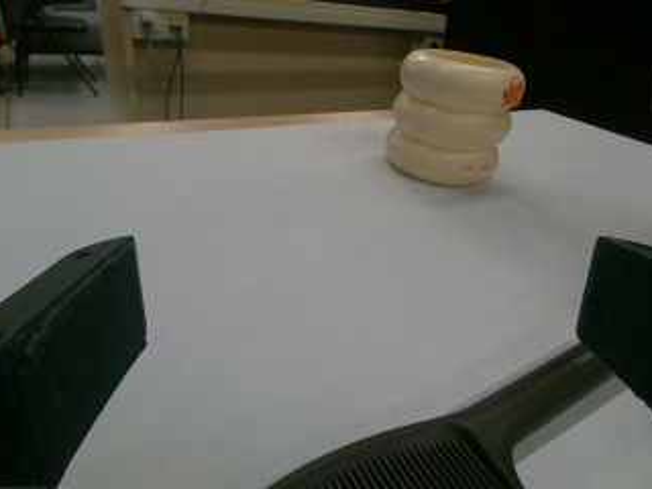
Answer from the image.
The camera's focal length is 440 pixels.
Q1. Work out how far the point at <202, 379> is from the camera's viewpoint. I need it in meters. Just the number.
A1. 0.180

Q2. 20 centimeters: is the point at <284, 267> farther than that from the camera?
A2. Yes.

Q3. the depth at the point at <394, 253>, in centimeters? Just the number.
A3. 28.8

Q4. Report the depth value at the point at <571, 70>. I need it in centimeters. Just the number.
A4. 131.6

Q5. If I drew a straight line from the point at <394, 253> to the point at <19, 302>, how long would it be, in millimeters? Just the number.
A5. 241

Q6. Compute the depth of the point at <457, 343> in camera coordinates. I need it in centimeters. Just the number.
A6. 22.2

